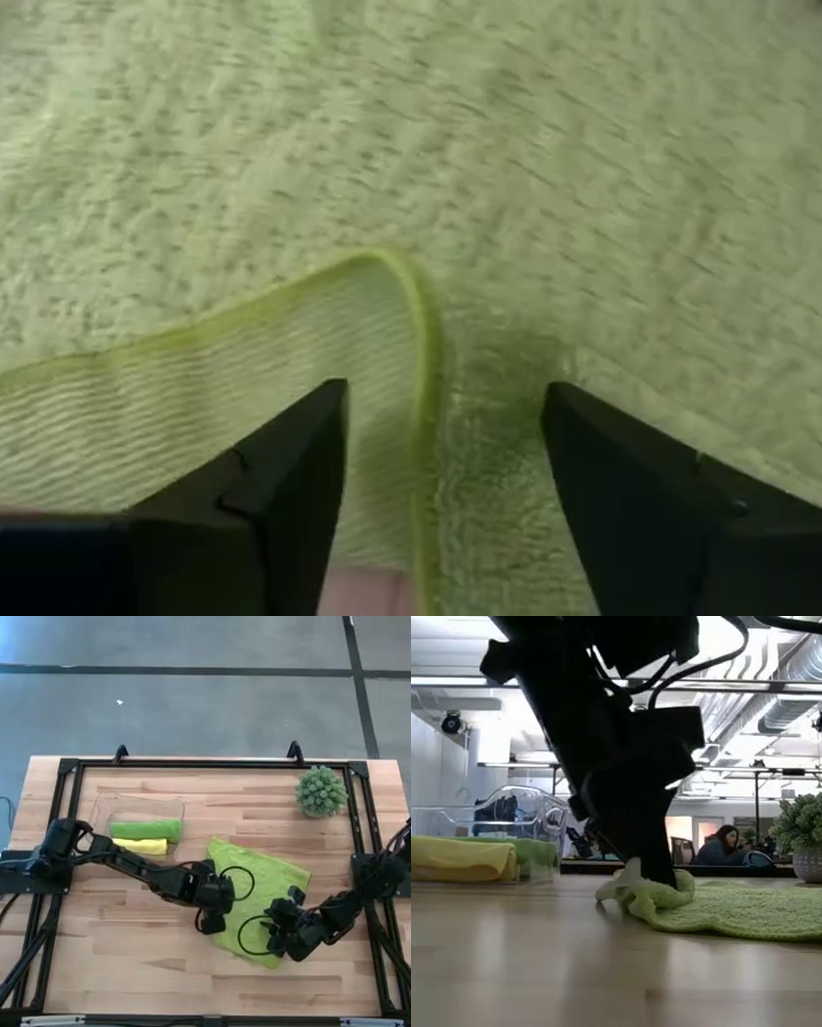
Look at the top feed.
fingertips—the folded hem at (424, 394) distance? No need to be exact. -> Close to 1 centimetre.
